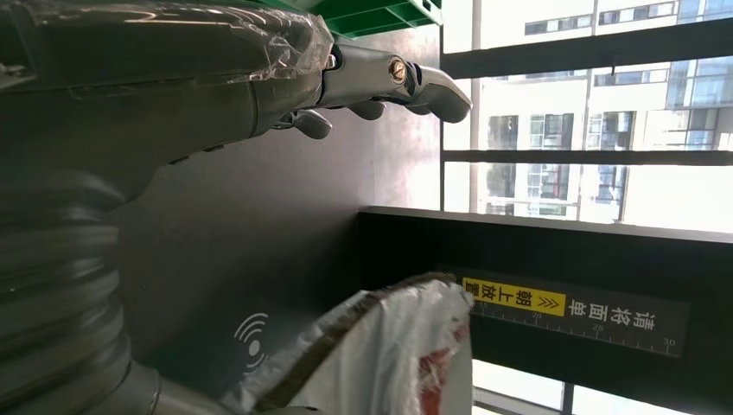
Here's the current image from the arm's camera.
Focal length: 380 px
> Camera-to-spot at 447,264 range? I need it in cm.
38.6cm
